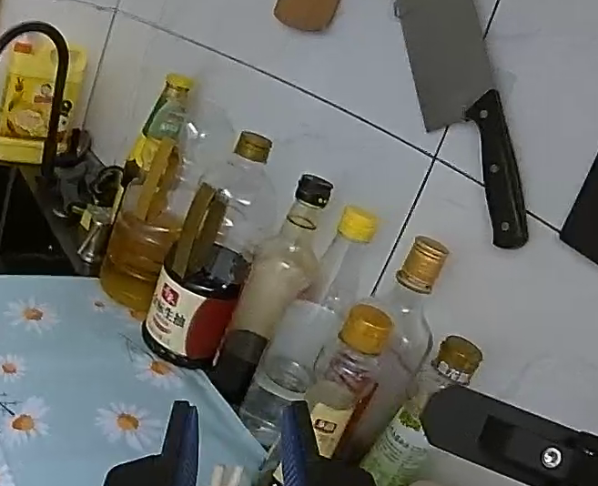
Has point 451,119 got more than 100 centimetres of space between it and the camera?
no
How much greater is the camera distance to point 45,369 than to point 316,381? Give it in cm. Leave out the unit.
7.2
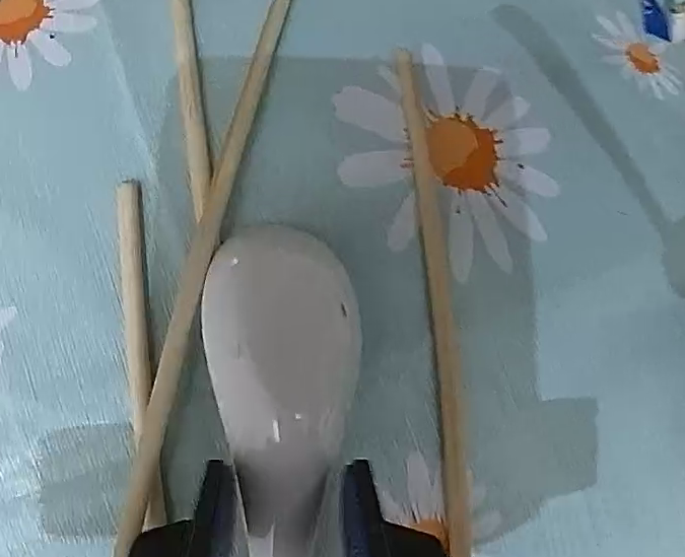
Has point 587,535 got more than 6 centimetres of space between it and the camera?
yes
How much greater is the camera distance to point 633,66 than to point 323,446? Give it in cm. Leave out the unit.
7.4
